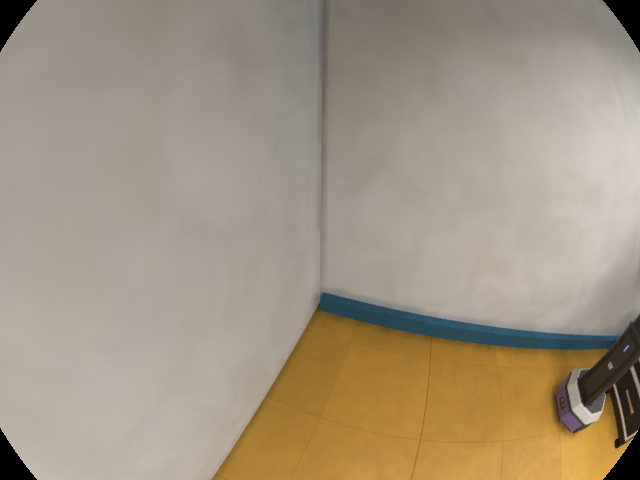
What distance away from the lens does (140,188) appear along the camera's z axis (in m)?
0.344

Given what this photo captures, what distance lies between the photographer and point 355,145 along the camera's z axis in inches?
44.92

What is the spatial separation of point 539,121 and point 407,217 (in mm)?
1005

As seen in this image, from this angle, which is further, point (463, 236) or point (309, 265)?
point (309, 265)

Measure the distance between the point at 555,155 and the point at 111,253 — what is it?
5.974 ft

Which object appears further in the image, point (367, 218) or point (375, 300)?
point (375, 300)

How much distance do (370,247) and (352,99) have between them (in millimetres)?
897

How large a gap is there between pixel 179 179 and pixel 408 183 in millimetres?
1081

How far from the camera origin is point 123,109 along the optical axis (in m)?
0.251

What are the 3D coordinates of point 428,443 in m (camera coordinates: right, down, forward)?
(0.605, 1.135, 0.770)

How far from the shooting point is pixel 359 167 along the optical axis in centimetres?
119.4

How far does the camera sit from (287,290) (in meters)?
1.156

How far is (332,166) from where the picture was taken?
1248 millimetres

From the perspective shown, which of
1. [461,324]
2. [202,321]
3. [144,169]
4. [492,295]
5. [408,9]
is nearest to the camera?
[144,169]

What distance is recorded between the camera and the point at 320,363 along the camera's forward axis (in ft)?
4.325

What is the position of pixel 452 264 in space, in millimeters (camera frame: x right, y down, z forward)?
(838, 155, 1239)

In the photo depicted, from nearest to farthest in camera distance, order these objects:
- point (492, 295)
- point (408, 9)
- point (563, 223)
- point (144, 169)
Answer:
point (144, 169) < point (408, 9) < point (563, 223) < point (492, 295)

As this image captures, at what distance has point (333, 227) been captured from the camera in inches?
56.65

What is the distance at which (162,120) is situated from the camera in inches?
13.58

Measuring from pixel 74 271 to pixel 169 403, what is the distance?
489 mm

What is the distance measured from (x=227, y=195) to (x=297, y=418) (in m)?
1.205

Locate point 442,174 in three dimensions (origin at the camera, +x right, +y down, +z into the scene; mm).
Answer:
(652, -349, 1034)

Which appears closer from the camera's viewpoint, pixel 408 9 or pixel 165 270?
pixel 165 270
